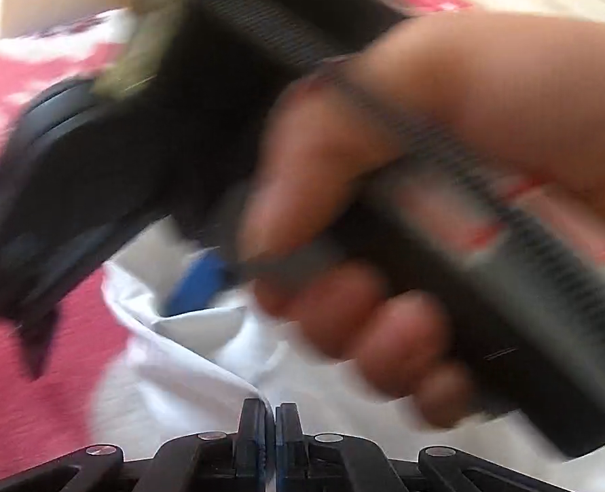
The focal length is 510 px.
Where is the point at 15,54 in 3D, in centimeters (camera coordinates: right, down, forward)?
(-24.1, -17.2, 36.4)

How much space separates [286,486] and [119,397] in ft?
0.383

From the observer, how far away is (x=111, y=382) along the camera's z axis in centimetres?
19.2

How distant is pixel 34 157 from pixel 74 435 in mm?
126

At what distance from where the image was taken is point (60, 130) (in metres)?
0.091

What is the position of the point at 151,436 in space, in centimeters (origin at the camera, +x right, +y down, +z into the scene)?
(-5.8, 7.2, 17.8)

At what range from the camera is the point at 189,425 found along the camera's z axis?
17.7 cm

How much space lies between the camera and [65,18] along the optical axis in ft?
4.361

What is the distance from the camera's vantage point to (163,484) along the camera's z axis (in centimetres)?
7.8

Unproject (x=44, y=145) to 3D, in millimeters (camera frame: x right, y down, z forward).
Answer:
(-51, -21, 90)

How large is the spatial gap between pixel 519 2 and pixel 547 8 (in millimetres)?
73

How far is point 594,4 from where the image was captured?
1.000m

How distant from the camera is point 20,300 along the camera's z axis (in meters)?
0.124

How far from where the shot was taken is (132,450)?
17.3cm

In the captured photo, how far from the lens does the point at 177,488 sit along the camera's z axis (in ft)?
0.252
